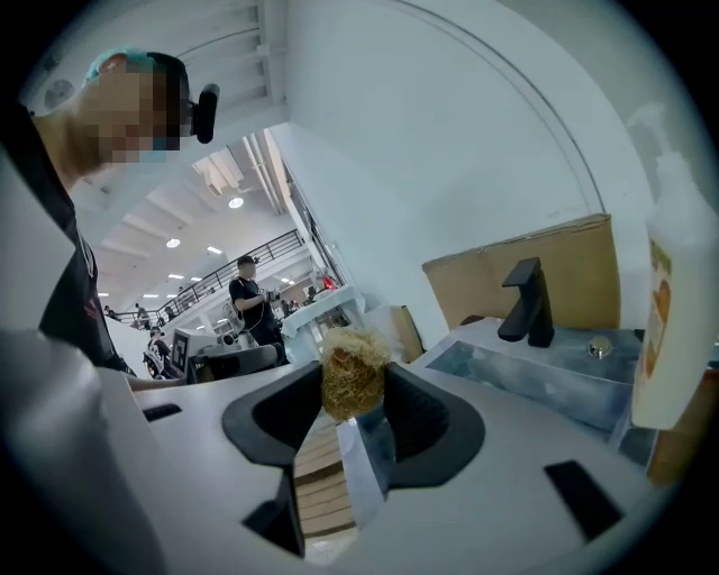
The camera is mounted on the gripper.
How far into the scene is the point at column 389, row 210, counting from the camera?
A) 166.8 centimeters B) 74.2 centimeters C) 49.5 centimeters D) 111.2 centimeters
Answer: B
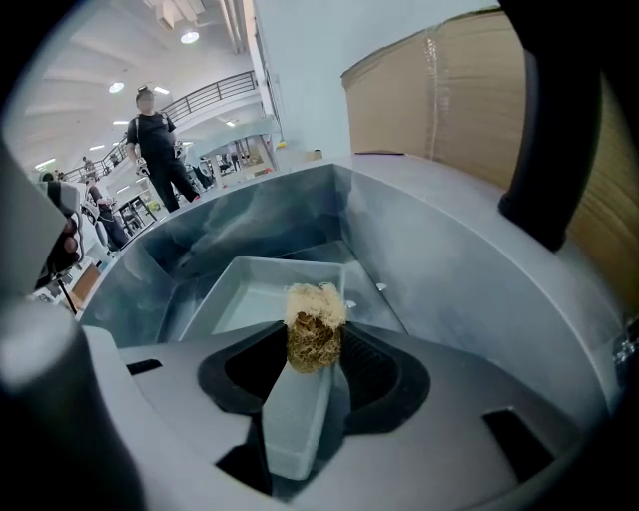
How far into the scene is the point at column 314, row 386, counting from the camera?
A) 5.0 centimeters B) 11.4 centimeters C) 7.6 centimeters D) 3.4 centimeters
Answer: B
